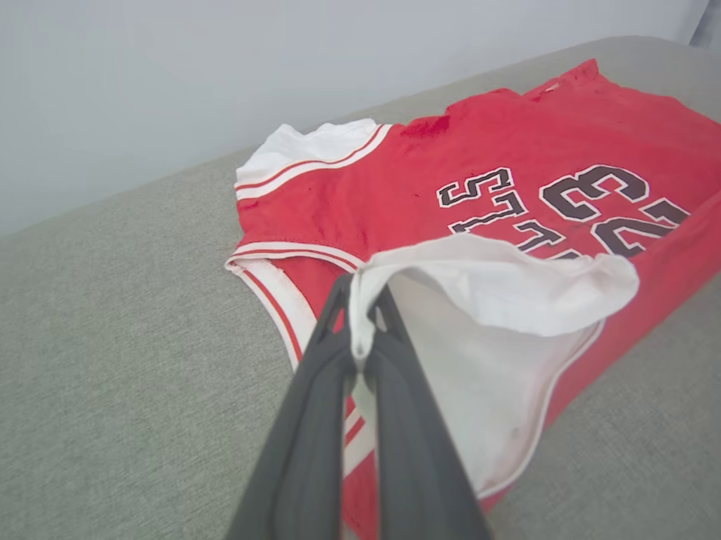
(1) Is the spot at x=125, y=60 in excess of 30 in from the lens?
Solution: no
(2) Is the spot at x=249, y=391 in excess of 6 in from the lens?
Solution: yes
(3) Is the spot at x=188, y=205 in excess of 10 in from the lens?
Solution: yes
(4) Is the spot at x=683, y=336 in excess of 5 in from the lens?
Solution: yes
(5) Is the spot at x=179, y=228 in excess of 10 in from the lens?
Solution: yes
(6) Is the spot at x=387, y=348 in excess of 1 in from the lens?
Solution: yes
